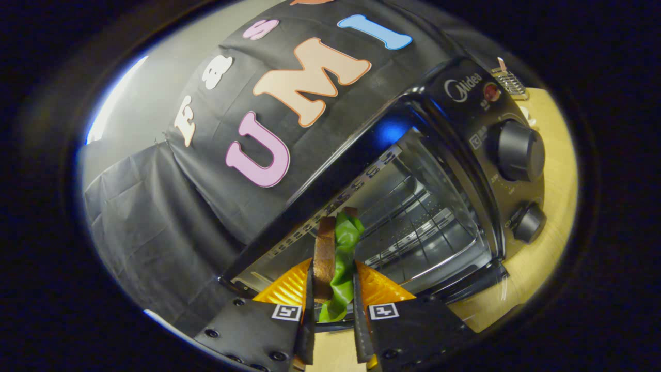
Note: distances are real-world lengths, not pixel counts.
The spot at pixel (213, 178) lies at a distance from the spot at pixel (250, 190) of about 258 millimetres.
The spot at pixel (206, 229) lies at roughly 701 millimetres from the camera.
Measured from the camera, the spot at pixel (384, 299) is 76 millimetres away.
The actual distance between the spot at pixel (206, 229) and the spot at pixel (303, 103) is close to 852 millimetres.
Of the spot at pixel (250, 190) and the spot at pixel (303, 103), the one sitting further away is the spot at pixel (250, 190).
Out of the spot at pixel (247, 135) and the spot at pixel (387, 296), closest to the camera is the spot at pixel (387, 296).
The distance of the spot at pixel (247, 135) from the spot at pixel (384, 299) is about 718 millimetres.
